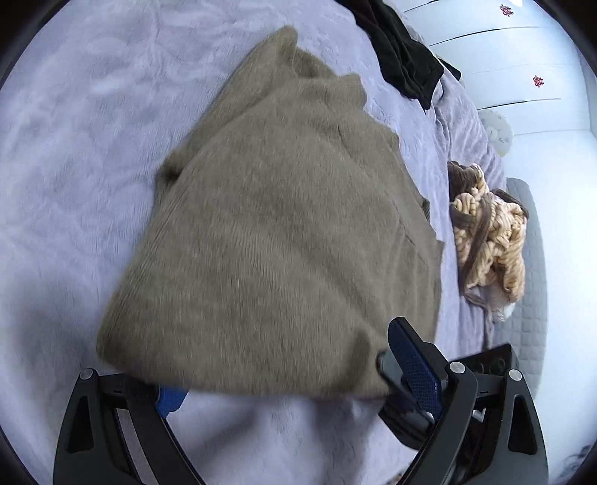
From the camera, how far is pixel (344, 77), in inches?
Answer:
7.4 in
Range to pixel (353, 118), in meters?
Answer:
0.193 m
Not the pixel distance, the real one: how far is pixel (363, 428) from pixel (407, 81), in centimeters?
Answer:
68.0 cm
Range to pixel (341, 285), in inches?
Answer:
6.3 in
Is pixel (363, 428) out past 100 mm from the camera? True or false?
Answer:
True
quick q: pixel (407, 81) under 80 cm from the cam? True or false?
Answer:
True
